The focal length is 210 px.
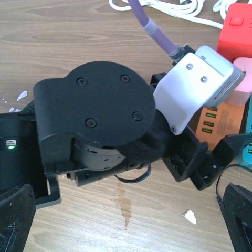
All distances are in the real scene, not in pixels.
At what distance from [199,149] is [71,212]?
23.4 centimetres

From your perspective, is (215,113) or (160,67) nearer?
(215,113)

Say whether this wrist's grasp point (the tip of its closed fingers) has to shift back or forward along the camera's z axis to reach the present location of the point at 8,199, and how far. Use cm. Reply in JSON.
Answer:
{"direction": "back", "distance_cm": 1.9}

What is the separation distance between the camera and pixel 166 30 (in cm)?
36.3

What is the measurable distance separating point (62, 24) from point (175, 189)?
0.402 meters

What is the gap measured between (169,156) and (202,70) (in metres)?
0.096

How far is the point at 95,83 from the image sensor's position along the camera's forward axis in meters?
0.122

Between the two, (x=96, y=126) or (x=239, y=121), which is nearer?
(x=96, y=126)

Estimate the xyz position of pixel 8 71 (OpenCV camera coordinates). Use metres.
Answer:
(-0.258, -0.121, 0.451)

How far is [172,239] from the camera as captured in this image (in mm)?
271

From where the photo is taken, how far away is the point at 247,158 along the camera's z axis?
0.244m

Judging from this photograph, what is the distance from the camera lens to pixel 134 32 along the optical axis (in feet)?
1.251

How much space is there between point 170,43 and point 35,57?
1.178 feet

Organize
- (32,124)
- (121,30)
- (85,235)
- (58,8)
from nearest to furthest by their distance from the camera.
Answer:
(32,124)
(85,235)
(121,30)
(58,8)

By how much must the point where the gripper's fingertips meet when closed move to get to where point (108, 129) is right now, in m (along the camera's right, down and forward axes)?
(-0.011, -0.031, 0.017)

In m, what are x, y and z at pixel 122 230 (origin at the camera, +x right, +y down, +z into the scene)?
(-0.005, 0.150, 0.292)

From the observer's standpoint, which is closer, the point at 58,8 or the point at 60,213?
the point at 60,213

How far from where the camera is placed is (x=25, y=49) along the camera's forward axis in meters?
0.454

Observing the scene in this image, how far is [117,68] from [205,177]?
0.496ft

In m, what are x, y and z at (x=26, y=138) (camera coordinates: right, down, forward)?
(-0.076, 0.010, 0.157)

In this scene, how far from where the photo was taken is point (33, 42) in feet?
1.486

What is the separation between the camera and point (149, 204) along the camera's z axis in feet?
0.954

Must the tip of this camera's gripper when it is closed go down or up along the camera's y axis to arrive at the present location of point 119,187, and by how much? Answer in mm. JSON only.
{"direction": "down", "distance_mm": 60}

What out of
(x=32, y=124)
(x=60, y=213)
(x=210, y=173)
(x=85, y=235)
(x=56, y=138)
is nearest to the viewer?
(x=56, y=138)

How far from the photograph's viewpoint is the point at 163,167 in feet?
0.982

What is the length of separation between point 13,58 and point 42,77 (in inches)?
4.05

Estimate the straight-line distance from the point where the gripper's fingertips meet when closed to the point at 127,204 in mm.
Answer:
220
